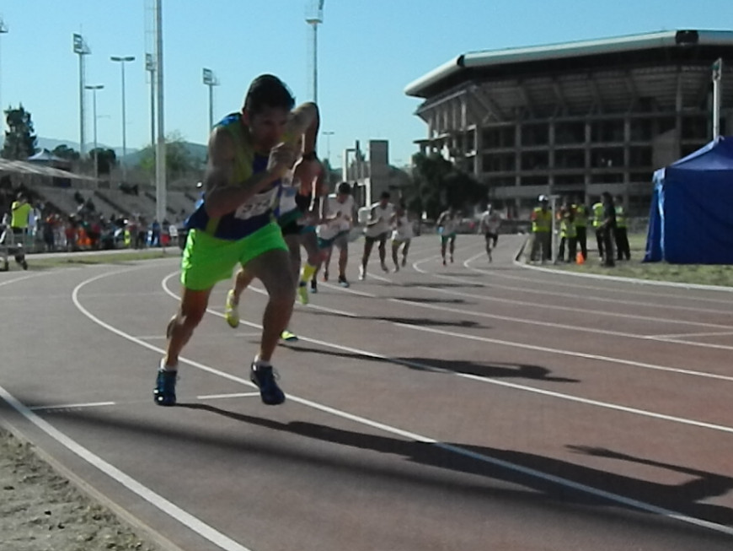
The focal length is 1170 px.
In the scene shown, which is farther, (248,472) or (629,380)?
(629,380)

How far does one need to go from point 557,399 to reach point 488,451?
6.44 ft

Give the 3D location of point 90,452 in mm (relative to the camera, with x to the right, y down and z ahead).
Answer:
(-1552, 995, 6536)

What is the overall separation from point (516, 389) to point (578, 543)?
13.5 ft

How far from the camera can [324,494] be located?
18.3 ft

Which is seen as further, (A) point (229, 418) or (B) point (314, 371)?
(B) point (314, 371)

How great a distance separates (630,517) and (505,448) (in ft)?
5.08

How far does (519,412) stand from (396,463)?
5.95ft

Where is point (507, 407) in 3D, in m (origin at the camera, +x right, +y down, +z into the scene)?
(0.97, 0.91, 8.05)

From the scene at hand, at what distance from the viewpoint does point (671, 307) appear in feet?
55.7

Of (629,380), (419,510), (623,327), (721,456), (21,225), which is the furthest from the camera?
(21,225)

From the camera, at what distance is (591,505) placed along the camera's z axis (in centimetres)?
539

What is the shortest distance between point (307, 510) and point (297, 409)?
2657mm

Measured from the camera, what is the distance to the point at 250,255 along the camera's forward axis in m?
7.49

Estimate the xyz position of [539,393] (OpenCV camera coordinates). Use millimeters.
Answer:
(1285, 876, 8657)

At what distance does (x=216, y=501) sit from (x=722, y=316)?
11.3m

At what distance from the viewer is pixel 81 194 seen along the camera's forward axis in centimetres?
7654

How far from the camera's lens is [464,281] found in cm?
2383

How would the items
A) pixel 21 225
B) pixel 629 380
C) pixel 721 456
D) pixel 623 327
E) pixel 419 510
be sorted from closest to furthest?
pixel 419 510 < pixel 721 456 < pixel 629 380 < pixel 623 327 < pixel 21 225

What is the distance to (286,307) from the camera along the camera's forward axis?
753cm

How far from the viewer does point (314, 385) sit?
29.7 feet

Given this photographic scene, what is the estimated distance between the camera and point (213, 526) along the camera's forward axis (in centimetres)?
500

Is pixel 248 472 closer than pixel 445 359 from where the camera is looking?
Yes
